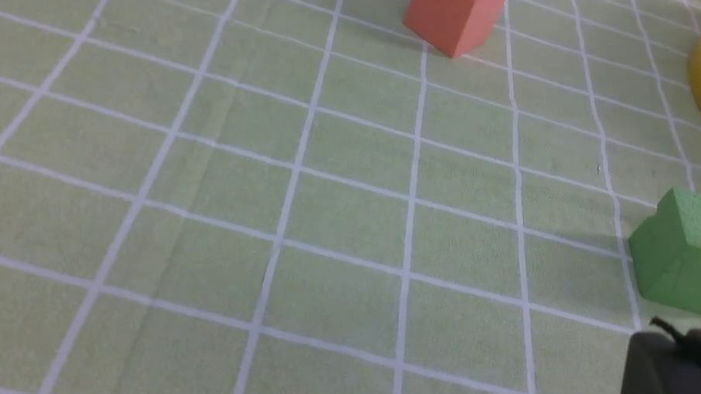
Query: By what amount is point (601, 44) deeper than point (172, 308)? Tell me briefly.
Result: Looks like 0.193 m.
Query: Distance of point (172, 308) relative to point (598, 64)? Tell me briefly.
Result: roughly 0.288 m
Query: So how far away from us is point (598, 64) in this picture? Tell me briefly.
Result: Roughly 0.398 m from the viewpoint.
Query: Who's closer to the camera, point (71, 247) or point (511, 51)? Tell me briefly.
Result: Point (71, 247) is closer.
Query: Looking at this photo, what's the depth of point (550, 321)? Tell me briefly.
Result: That's 0.259 m.
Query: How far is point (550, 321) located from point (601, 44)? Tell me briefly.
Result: They're about 0.223 m apart.
